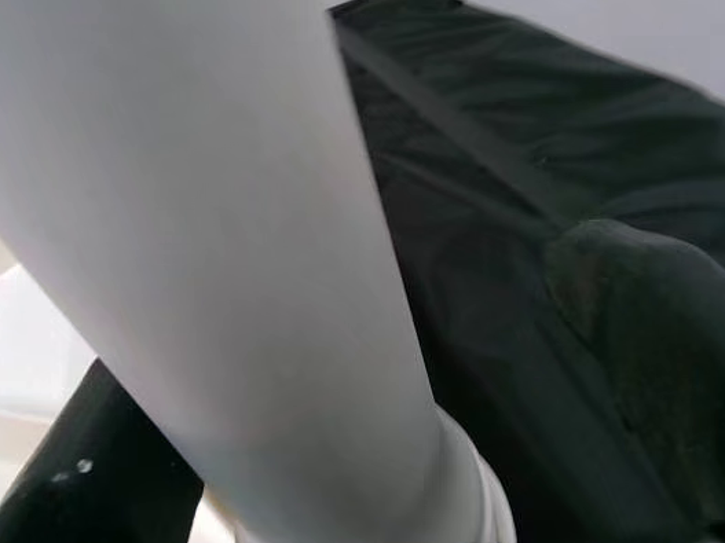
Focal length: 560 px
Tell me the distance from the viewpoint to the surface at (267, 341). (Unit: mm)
62 mm.
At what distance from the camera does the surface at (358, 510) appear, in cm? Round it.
7 cm.
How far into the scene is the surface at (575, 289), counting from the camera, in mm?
91 mm.
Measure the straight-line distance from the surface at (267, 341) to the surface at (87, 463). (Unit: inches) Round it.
1 in.
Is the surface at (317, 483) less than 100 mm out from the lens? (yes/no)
Yes.
